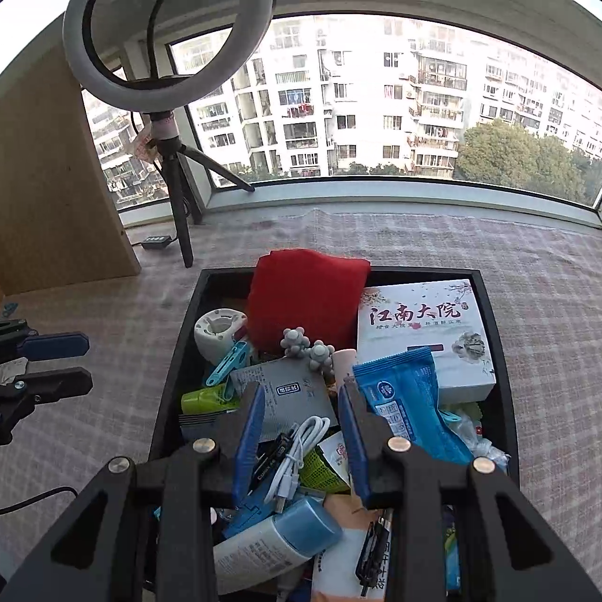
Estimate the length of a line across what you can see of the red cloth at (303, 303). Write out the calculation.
True span: about 10.5 cm
Edge pixels: (248, 293), (357, 313)
Span in pixels = sqrt((357 - 248)^2 + (313 - 293)^2) = 111 px
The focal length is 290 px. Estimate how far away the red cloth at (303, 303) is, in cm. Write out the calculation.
Distance from the camera = focal length * true span / span in pixels = 290 * 10.5 / 111 = 27.4 cm
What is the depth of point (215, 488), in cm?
6.4
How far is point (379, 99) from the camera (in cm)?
33.1
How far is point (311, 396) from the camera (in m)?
0.223
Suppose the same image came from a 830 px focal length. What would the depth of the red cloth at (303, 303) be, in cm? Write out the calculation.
Distance from the camera = focal length * true span / span in pixels = 830 * 10.5 / 111 = 78.5 cm
